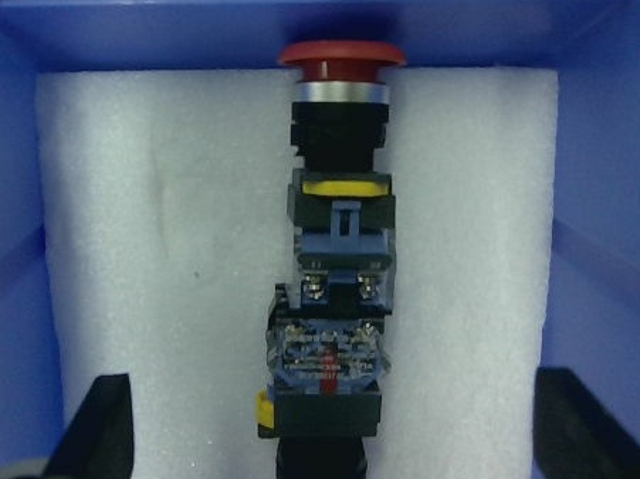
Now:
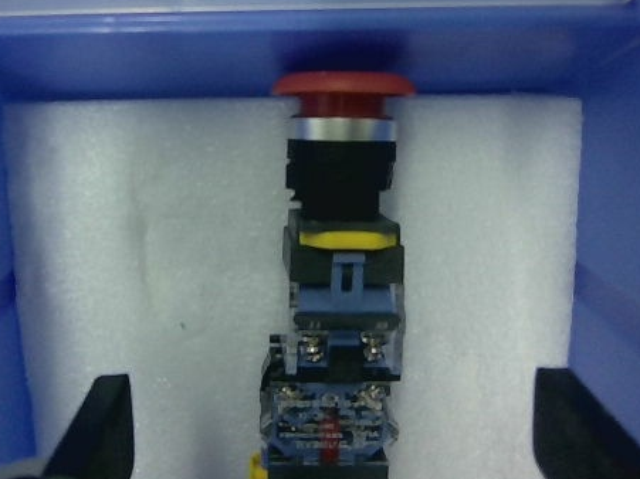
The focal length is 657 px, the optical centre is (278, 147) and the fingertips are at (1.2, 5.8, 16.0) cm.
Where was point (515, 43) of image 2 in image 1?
[495, 16]
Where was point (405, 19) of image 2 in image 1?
out of view
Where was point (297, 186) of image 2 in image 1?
[300, 142]
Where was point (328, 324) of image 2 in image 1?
[328, 264]
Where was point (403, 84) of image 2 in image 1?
[395, 51]
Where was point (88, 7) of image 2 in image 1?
out of view
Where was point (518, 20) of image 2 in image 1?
out of view
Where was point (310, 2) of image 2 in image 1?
out of view
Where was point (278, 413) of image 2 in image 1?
[283, 347]
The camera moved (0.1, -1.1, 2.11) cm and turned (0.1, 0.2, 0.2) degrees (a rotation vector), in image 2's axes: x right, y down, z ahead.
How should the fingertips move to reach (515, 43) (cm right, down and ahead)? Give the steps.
In image 1: (495, 16)
Lens distortion: small
Corrected for the turn = (495, 16) rotated by (-0.1, -0.2, -0.2) degrees = (492, 17)
Shift in y = 17 - 43 = -26 px
Pixels from centre = 17 - 147 = -130 px
Depth = (focal length · move down - pixels from centre · move ahead) / shift = (657 · (-1.1) - (-130) · 2.11) / (-26) = (-722.7 - (-274.3)) / (-26) = -448.4 / (-26) = 17.2 cm
Right of the camera = (x - centre x) · depth / focal length = (515 - 278) · 17.2 / 657 = 6.2 cm
Down from the camera = (y - centre y) · depth / focal length = (43 - 147) · 17.2 / 657 = -2.7 cm
From the fingertips = (right, down, depth) - fingertips = (6.2, -2.7, 17.2) - (1.2, 5.8, 16.0) = (5.0, -8.5, 1.2) cm
Between the fingers? no
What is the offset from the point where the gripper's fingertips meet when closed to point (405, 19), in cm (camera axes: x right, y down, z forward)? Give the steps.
In image 1: out of view, so can't triangulate
Estimated depth ≈ 15.6 cm
Right of the camera = (x - centre x) · depth / focal length = (405 - 278) · 15.6 / 657 = 3.0 cm
Down from the camera = (y - centre y) · depth / focal length = (19 - 147) · 15.6 / 657 = -3.0 cm
From the fingertips = (right, down, depth) - fingertips = (3.0, -3.0, 15.6) - (1.2, 5.8, 16.0) = (1.8, -8.8, -0.4) cm
Between the fingers? no
